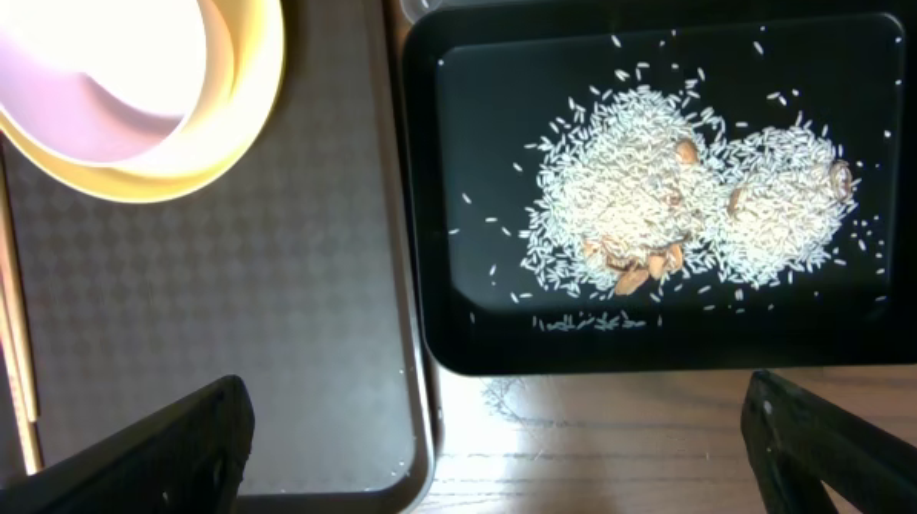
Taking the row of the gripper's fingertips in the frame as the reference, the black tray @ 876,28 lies above it.
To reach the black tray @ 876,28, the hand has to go right.
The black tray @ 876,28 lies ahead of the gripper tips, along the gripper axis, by 8.3 in.
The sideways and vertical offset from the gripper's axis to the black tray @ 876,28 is 8.0 in to the right and 2.5 in up.
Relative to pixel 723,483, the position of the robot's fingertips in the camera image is higher.
